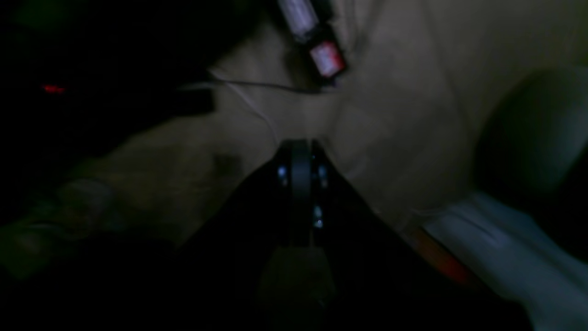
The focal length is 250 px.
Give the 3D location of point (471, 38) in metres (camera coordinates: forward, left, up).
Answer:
(0.184, -0.129, 0.097)

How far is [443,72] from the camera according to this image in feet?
0.631

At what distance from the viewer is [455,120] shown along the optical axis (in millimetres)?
220

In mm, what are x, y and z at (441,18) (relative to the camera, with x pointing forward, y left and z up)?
(171, -99, 104)

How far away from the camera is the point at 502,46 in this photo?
19.5 cm

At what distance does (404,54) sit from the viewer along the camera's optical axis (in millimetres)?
177

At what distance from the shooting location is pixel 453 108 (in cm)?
21.2

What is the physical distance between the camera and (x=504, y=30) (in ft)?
0.619

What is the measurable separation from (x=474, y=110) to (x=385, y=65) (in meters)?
0.105

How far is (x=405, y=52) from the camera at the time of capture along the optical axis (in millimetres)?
176

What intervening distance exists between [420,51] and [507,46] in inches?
3.24

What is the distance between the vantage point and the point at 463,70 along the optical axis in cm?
19.6

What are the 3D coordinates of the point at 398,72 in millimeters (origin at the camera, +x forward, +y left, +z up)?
(182, -73, 70)

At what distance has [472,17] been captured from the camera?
17.8cm
